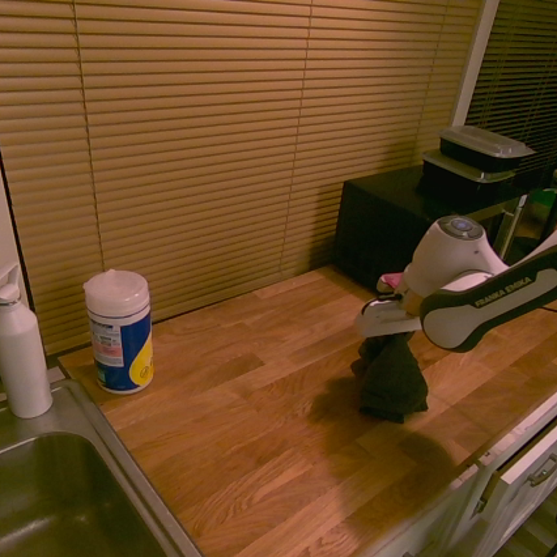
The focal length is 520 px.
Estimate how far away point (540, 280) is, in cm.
63.2
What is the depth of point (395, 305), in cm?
90.9
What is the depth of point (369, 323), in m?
0.910
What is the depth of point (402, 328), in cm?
95.3
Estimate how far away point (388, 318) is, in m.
0.911
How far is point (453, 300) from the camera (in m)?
0.727
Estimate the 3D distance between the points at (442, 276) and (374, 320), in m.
0.144
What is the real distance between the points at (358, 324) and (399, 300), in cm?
8.6
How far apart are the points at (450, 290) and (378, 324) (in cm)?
18.5
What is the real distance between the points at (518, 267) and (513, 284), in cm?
2.2
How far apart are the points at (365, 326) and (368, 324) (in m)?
0.007
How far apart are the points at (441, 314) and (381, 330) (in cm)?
20.3
